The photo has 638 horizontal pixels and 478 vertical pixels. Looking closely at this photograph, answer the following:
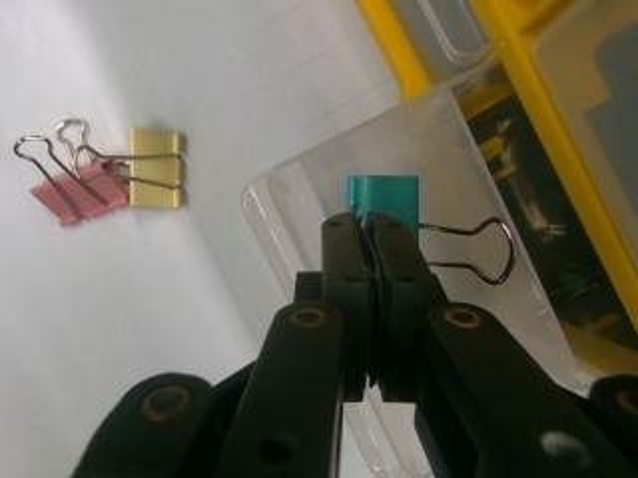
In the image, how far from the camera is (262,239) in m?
0.149

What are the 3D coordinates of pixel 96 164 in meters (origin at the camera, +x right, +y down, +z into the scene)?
(-0.117, -0.039, 0.228)

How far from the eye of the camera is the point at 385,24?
0.216m

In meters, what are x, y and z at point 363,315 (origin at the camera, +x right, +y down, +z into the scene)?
(0.008, 0.014, 0.081)

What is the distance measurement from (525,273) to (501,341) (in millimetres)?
94

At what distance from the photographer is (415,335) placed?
0.261 ft

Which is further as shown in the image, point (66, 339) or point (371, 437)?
point (66, 339)

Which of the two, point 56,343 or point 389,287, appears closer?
point 389,287

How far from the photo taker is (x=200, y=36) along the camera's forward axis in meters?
0.243

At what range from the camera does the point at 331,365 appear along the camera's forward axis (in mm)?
62

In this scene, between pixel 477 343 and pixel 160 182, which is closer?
pixel 477 343

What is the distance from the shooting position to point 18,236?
0.820 ft

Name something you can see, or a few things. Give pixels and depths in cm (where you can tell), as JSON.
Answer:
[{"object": "teal binder clip", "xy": [385, 202], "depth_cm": 13.0}, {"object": "clear drawer", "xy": [304, 200]}]

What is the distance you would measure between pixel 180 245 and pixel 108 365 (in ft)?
0.269

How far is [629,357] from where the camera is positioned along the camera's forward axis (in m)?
0.148

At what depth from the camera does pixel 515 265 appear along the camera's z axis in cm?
15.2

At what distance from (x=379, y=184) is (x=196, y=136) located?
0.150 metres
